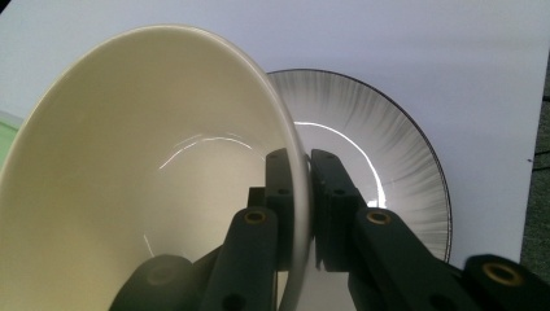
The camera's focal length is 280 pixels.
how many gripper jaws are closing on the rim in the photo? there are two gripper jaws.
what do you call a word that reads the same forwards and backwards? it's called a palindrome.
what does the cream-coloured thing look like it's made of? glazed ceramic
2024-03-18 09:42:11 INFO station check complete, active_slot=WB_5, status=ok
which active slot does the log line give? WB_5
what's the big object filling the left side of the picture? a cream bowl
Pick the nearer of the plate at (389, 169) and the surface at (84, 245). The surface at (84, 245)
